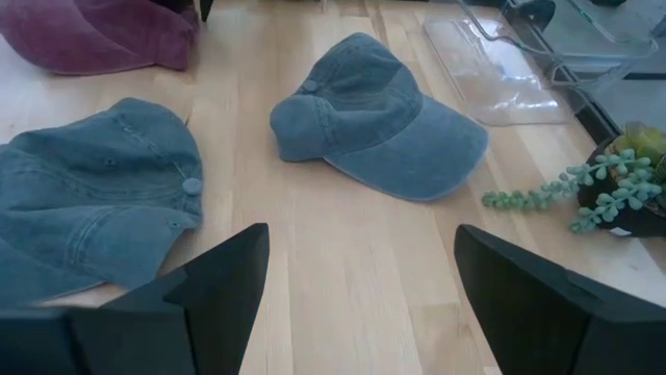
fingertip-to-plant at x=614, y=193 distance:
293 millimetres
